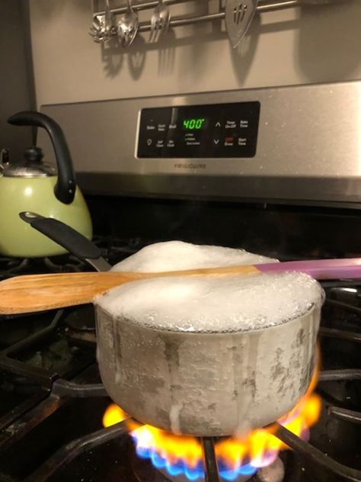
Taking depth into account, the metal saucepan located at (206, 372) and the oven control panel located at (199, 130) are 67.0 cm apart.
Taking depth into account, the surface at (10, 92) and the surface at (349, 16) are 74.3 cm apart.
Taking depth into account, the surface at (266, 325) and the surface at (343, 208) are 54.4 cm apart.
Between the oven control panel and the metal saucepan, the one that lies farther from the camera is the oven control panel.
The surface at (343, 208) appears at a camera distance of 111.0 cm.
As for the surface at (266, 325) and the surface at (10, 92), the farther away is the surface at (10, 92).
